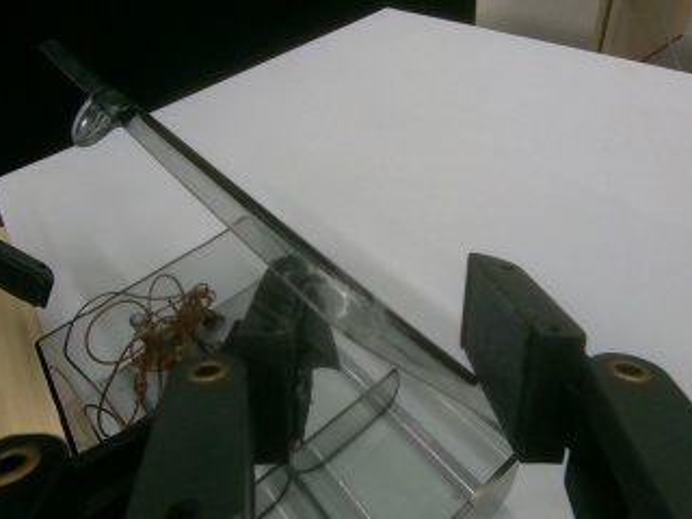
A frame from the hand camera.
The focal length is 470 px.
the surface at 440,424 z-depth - 20.5cm
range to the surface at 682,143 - 31.7cm
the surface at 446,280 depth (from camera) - 26.5cm
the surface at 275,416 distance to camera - 7.5cm
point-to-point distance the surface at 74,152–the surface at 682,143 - 49.9cm
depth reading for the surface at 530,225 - 28.5cm
